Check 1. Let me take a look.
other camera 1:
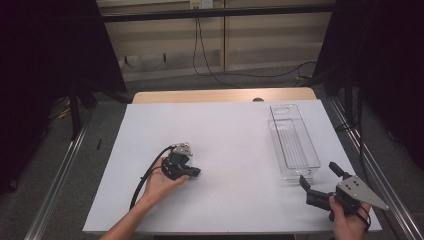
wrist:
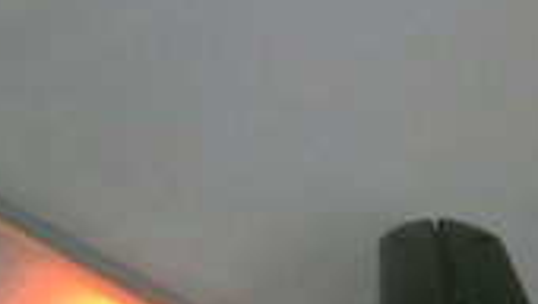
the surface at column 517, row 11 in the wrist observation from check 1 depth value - 5.6 inches.
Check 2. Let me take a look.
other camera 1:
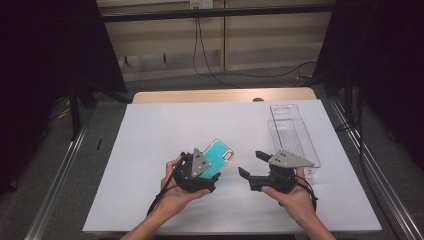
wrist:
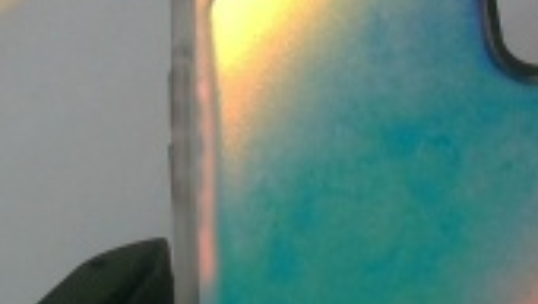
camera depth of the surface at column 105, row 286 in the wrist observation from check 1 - 4.4 inches.
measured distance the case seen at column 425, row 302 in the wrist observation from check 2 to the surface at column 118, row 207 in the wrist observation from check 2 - 7.3 inches.
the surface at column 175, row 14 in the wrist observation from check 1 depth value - 5.4 inches.
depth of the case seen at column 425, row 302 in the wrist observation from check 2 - 3.4 inches.
